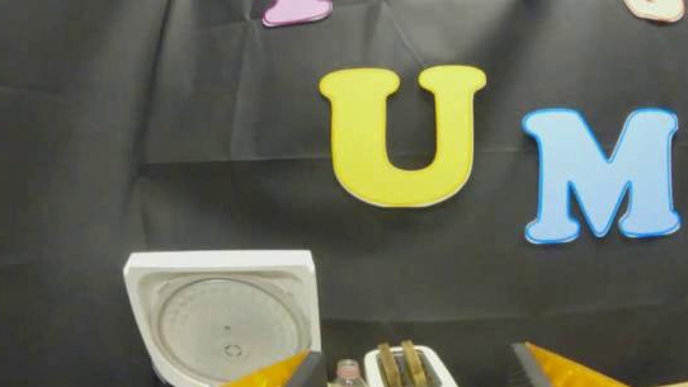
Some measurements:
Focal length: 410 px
From the camera, how far is the spot at (679, 240) (centimetres)? Format: JSON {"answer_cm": 61.7}
From this vantage point, how far off is the spot at (686, 20) (centimetres)? Format: JSON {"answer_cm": 60.3}
How far does the spot at (335, 69) lie from the point of view of this shot (centimetres)? Format: JSON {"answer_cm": 90.2}
